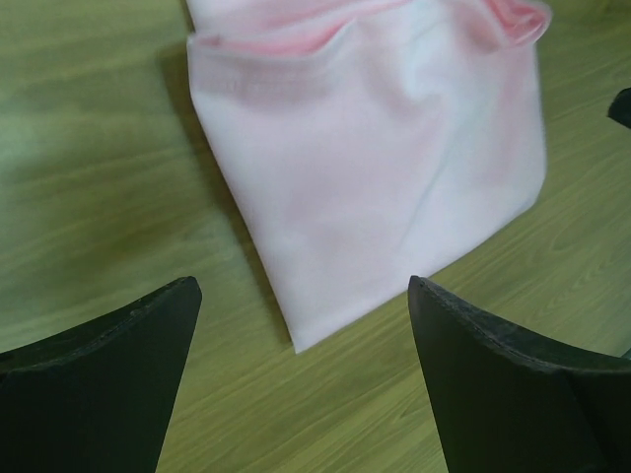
Estimate the depth separation of the point at (109, 157) relative to the point at (120, 339).
7.6cm
The point at (118, 269) is how far from the camera?
18.0cm
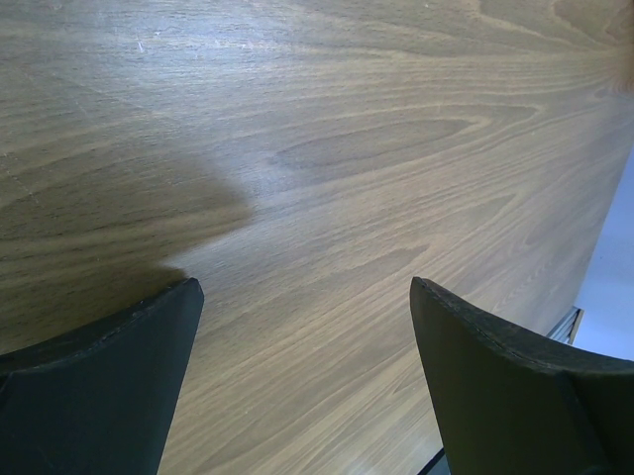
Estimate the depth separation of the point at (533, 117) relative to the point at (150, 19).
20.3cm
The point at (337, 98) is how far from the camera?
16.8cm
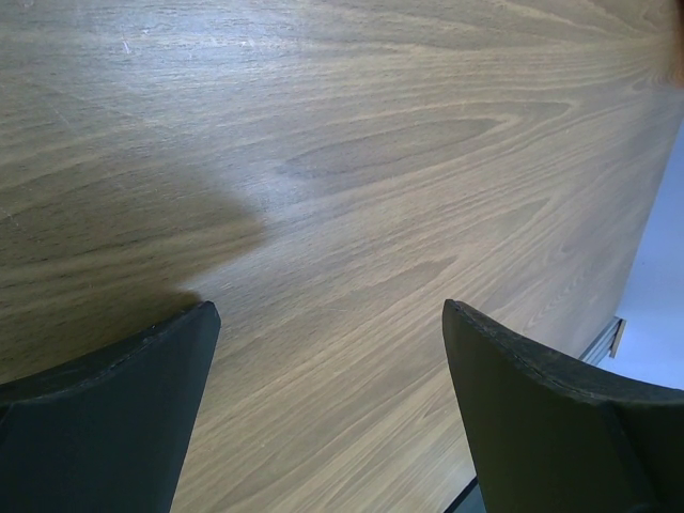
Estimate the depth separation of the point at (453, 252) relative to the point at (381, 22).
10.1cm
The point at (94, 486) is how far from the camera?
7.8cm
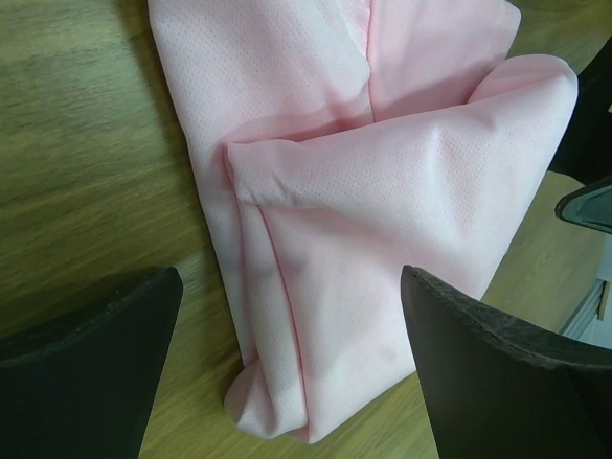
The point at (165, 155) is how far from the camera?
14.0cm
